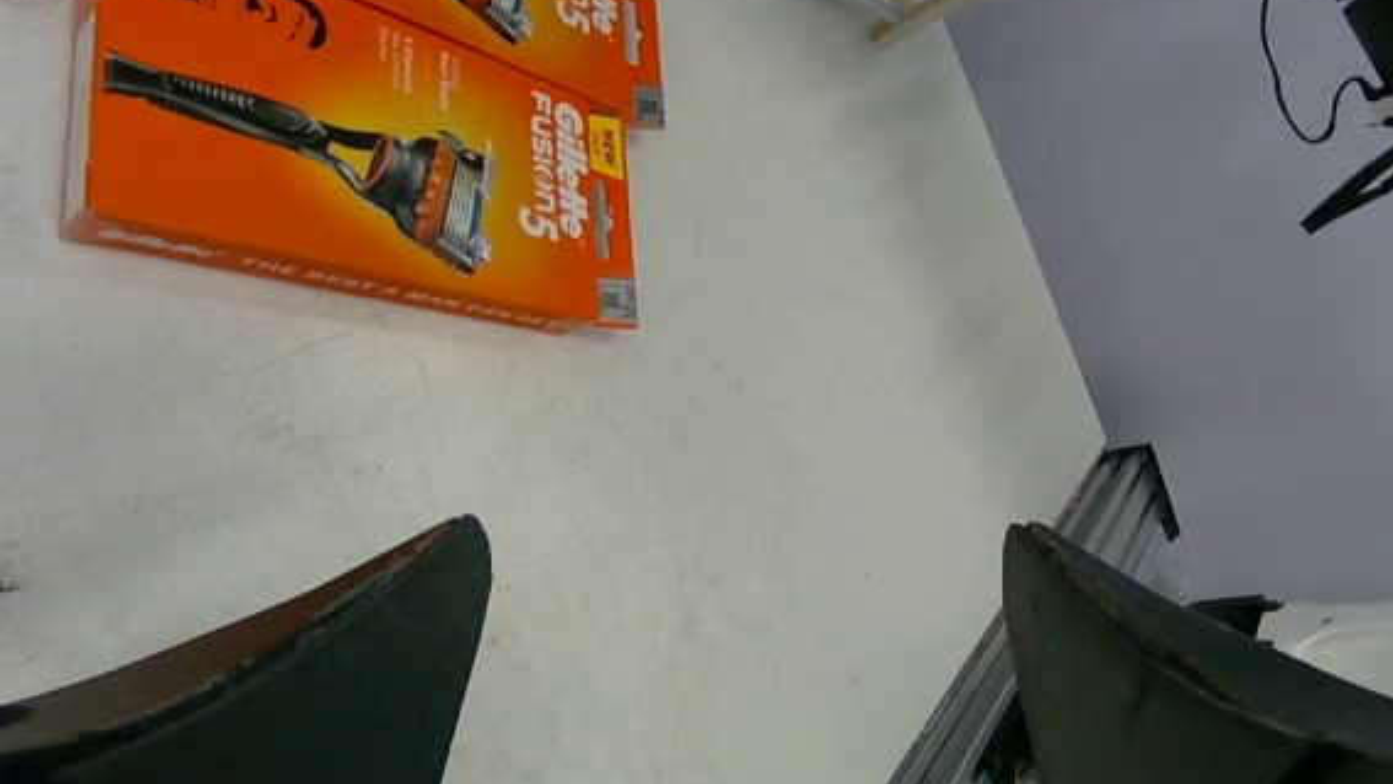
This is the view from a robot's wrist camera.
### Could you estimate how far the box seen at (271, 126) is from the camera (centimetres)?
About 29.7 centimetres.

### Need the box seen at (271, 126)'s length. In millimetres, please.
It comes to about 199 millimetres.

